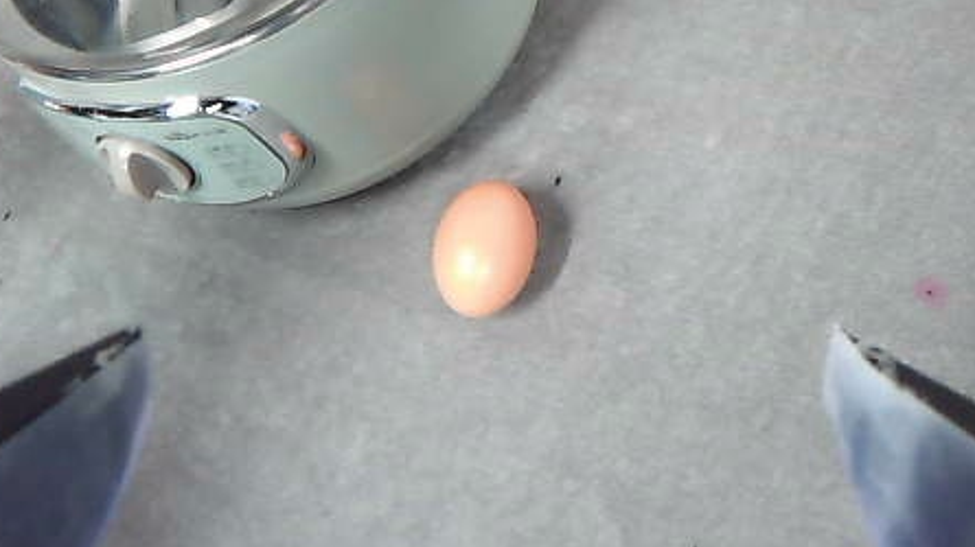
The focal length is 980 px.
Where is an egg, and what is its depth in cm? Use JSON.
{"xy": [485, 235], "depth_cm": 39.9}
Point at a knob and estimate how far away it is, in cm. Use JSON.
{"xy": [145, 169], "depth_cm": 39.3}
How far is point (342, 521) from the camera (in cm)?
39.9
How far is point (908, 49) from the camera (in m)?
0.419
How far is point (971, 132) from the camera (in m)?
0.396
